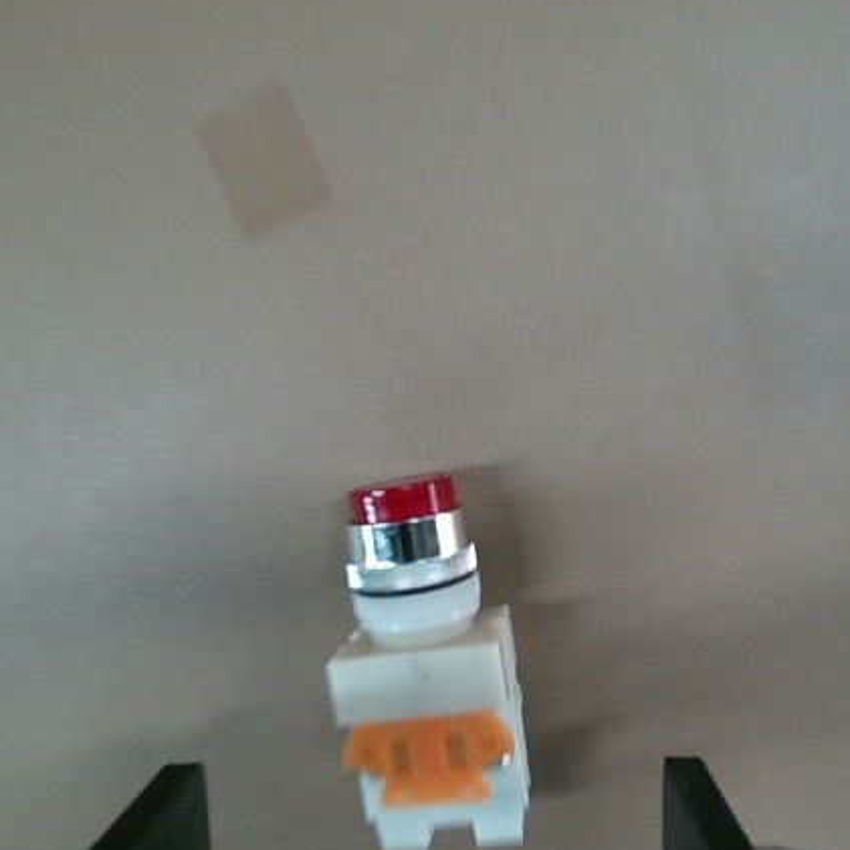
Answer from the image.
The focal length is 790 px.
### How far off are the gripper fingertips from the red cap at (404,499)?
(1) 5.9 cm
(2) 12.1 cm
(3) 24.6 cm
1

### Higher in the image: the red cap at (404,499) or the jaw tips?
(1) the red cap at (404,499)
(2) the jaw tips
1

